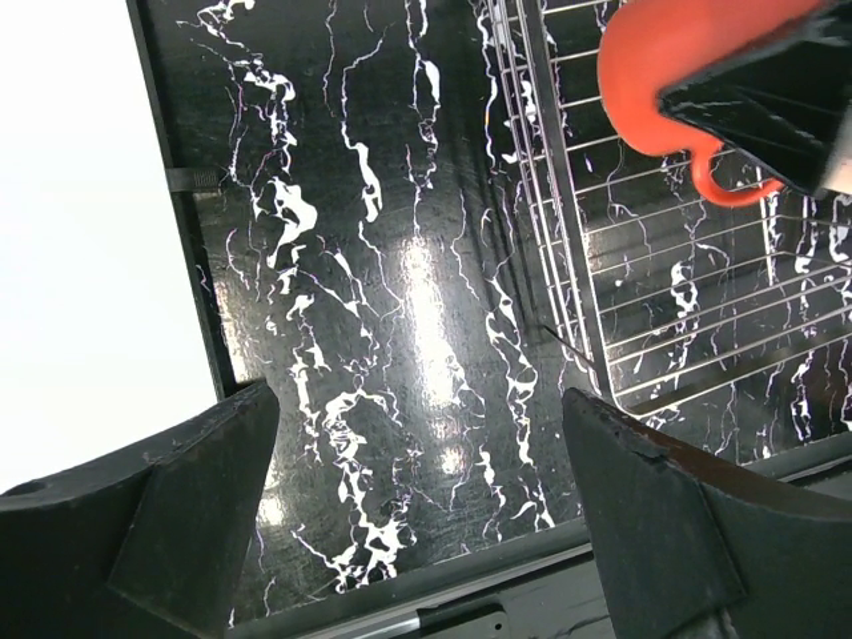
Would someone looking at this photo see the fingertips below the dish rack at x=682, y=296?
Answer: yes
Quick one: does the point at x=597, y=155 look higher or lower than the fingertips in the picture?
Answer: higher
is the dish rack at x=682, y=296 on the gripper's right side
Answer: yes
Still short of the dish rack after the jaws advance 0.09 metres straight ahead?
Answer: yes
